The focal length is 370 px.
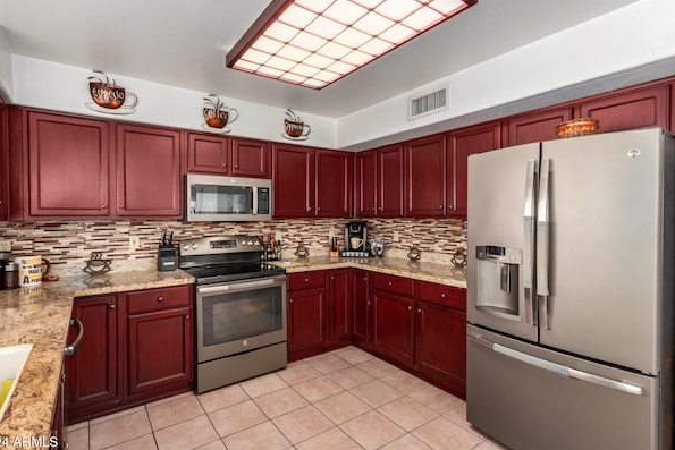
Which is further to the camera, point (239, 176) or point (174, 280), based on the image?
point (239, 176)

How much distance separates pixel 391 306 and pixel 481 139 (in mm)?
1569

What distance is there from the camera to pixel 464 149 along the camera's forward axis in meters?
2.89

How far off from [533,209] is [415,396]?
1.68 meters

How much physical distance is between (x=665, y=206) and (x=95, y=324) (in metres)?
3.21

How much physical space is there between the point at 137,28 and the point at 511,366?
2.85 metres

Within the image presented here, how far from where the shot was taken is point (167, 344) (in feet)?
8.88

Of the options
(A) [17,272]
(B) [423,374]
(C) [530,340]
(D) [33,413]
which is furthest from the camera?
(B) [423,374]

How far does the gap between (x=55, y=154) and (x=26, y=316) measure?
1.32 meters

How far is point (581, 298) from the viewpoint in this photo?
5.69ft

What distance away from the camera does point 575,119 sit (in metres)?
2.08

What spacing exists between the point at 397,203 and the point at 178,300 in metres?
2.06

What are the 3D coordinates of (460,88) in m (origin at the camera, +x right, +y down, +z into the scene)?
(0.91, -1.01, 2.72)

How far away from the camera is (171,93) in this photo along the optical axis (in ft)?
9.97

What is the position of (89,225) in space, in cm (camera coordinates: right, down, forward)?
(-196, 0, 291)

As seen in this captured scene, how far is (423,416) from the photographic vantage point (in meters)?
2.49

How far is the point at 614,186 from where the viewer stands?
1.64 meters

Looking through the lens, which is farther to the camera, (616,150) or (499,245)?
(499,245)

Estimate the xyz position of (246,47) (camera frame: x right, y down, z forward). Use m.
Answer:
(-0.50, -0.98, 2.02)

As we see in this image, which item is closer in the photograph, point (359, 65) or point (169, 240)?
point (359, 65)

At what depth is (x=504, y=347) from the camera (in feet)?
6.73

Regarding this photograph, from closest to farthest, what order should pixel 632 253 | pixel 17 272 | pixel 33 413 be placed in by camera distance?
pixel 33 413 < pixel 632 253 < pixel 17 272

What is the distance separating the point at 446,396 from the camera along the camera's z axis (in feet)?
9.05
